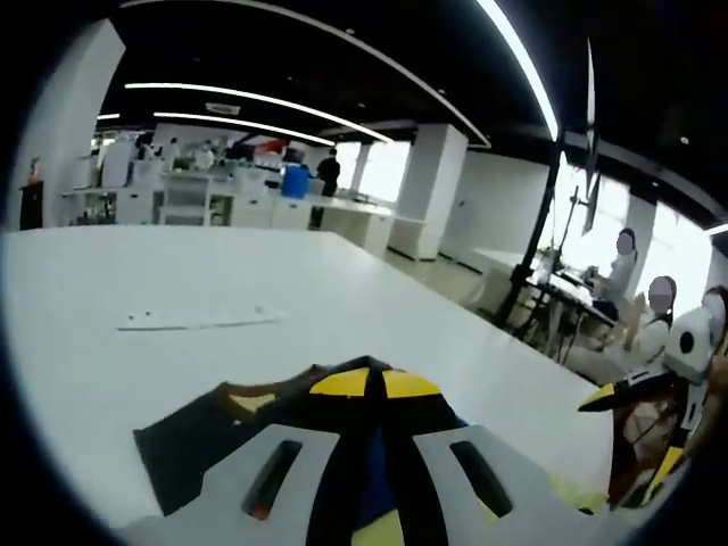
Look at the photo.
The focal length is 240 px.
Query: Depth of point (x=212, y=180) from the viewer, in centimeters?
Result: 157.2
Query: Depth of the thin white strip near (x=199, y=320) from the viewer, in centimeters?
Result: 28.7
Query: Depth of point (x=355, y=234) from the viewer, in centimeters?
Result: 309.1
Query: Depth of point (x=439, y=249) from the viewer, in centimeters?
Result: 502.7
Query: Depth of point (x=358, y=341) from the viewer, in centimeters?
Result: 36.6
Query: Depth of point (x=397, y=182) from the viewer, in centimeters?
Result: 518.6
